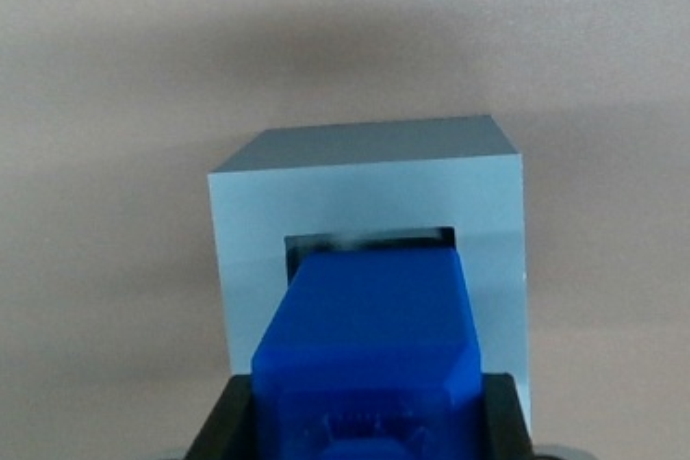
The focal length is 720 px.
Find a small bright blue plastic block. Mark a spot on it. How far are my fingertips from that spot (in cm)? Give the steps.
Where the fingertips would meet: at (377, 391), depth ≈ 15.5 cm
Small bright blue plastic block: at (370, 388), depth ≈ 14.0 cm
Ahead = object depth - fingertip depth = 14.0 - 15.5 = -1.5 cm
Right of the fingertips ≈ 0.0 cm
Down from the fingertips ≈ -0.6 cm
Distance = √(ahead² + right² + down²) = √((-1.5)² + 0.0² + (-0.6)²) = 1.6 cm
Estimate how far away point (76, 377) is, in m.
0.300
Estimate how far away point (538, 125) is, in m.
0.285
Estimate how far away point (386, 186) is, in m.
0.211
